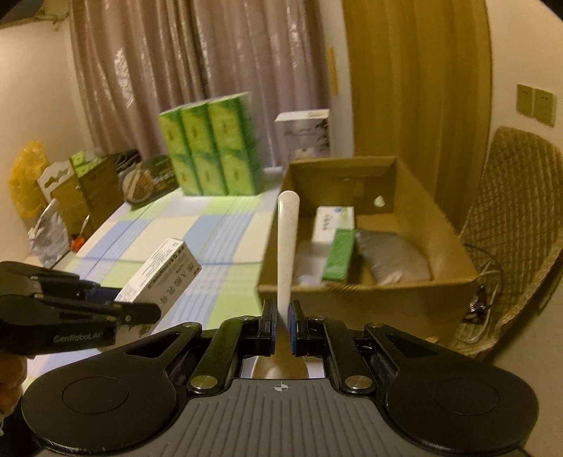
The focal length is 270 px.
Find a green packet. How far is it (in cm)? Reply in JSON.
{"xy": [339, 254], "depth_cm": 35.5}
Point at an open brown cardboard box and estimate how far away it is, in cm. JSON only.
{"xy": [415, 210], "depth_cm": 36.8}
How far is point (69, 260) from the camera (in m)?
0.906
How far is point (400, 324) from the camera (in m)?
0.237
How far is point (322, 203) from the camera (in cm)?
52.4
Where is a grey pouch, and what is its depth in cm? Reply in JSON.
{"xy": [393, 258], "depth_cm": 32.5}
